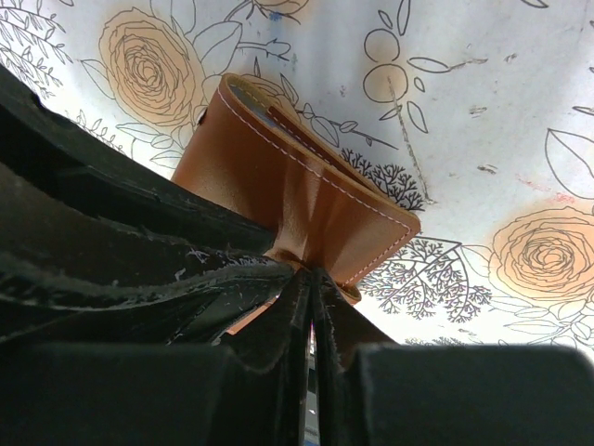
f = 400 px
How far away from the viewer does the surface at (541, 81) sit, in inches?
3.9 inches
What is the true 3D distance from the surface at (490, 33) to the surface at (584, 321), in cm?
10.4 centimeters
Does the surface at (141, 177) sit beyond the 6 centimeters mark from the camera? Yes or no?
yes
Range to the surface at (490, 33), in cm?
9.7 centimeters
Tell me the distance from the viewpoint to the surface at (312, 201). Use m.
0.129 meters
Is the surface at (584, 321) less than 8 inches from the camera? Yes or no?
yes
